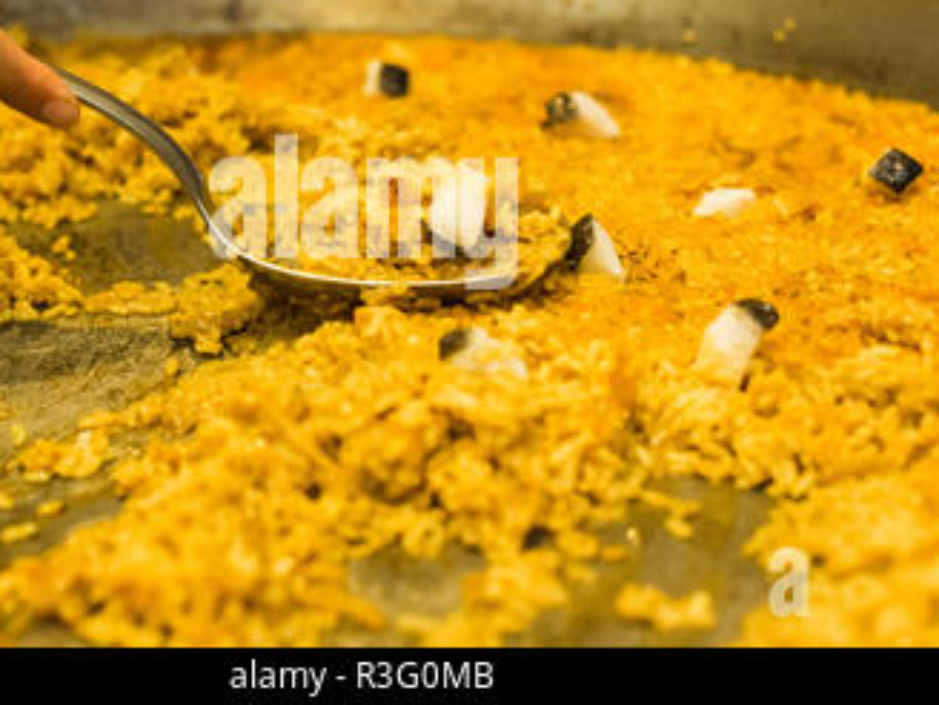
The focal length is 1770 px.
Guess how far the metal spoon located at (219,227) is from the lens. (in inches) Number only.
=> 28.3
